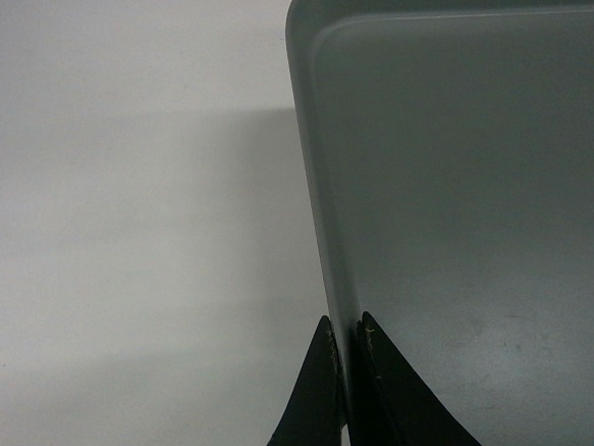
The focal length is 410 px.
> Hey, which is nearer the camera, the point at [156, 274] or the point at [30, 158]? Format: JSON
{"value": "point at [156, 274]"}
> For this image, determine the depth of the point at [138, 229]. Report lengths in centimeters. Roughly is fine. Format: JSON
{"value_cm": 18}
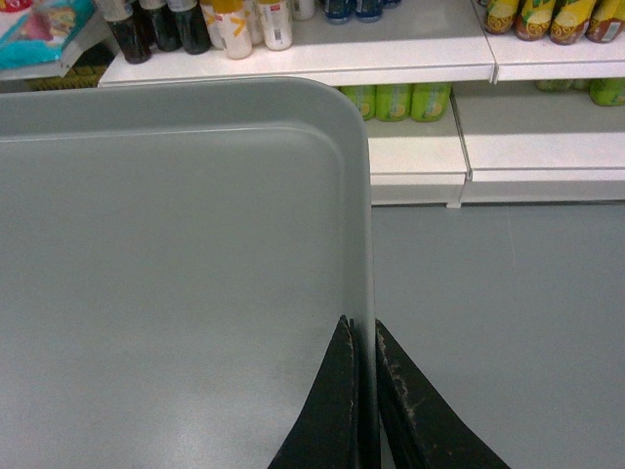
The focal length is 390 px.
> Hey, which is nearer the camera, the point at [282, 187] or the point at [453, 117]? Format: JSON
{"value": "point at [282, 187]"}
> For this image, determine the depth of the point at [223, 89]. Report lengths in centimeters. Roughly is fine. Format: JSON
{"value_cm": 13}
